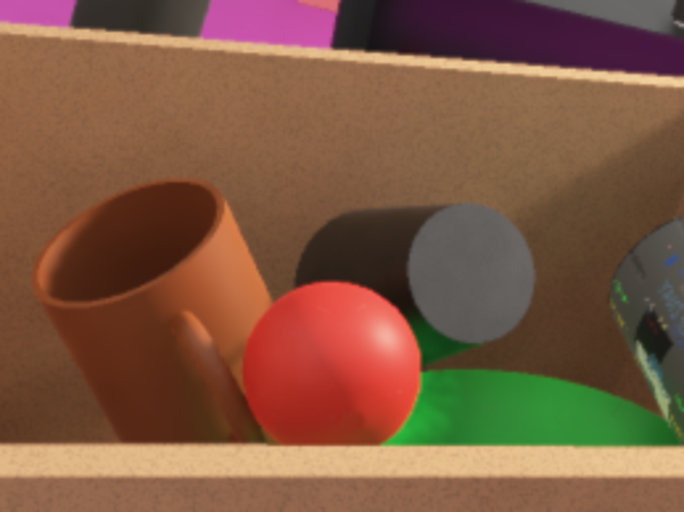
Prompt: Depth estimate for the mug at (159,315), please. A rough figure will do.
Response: 49 cm

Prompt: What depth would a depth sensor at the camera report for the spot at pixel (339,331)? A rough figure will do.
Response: 46 cm

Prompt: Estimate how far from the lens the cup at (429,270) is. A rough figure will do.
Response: 53 cm

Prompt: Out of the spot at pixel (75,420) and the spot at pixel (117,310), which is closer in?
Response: the spot at pixel (117,310)

